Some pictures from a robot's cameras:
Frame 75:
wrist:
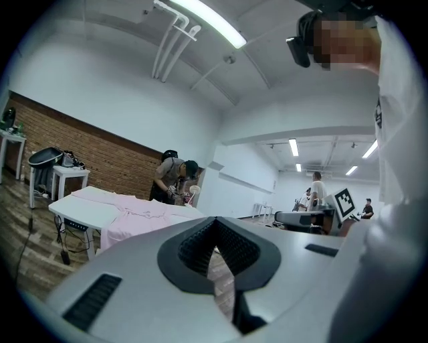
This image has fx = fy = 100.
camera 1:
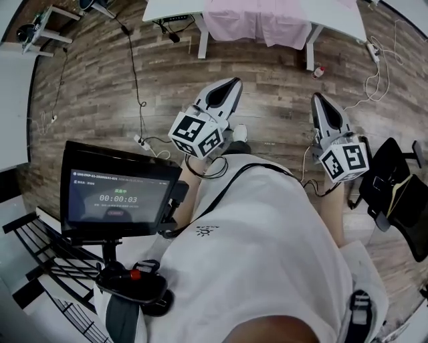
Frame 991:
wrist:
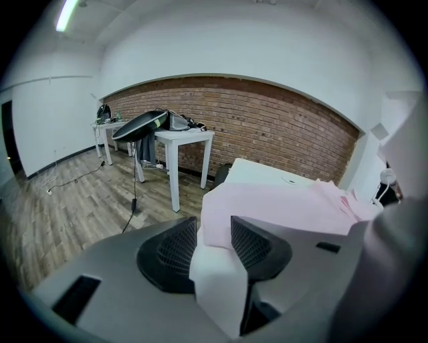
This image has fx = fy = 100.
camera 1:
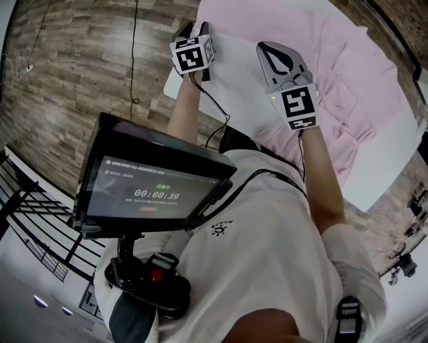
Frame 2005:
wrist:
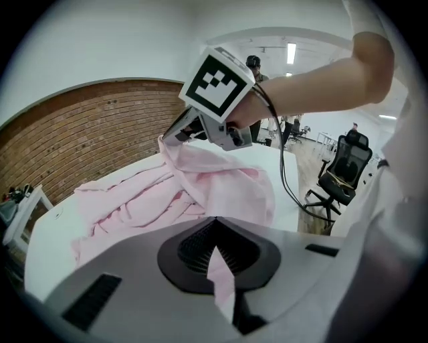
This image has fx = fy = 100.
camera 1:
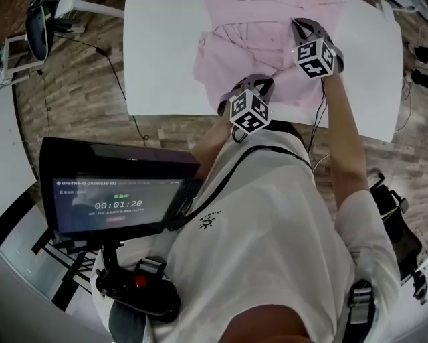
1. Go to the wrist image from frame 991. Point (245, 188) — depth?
0.21 m.
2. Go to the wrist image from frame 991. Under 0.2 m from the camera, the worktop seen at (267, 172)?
No.
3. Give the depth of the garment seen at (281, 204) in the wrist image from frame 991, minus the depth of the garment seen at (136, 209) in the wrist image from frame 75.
-0.43 m.
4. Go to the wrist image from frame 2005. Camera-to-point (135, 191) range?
0.23 m.
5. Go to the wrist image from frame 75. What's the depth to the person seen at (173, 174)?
1.37 m.
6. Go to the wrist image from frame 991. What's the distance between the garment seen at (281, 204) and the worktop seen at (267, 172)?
0.15 m.
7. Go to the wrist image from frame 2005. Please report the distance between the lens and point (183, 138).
0.18 m.
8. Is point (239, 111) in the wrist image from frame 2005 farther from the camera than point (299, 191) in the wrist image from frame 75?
No.
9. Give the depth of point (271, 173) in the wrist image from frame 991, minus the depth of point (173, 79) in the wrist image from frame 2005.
-0.74 m.
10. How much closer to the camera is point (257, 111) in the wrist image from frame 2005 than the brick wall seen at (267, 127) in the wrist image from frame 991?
0.91 m.
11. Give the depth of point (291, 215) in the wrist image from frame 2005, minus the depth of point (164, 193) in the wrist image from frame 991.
-0.94 m.
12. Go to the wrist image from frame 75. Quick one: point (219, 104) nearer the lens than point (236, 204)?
Yes.
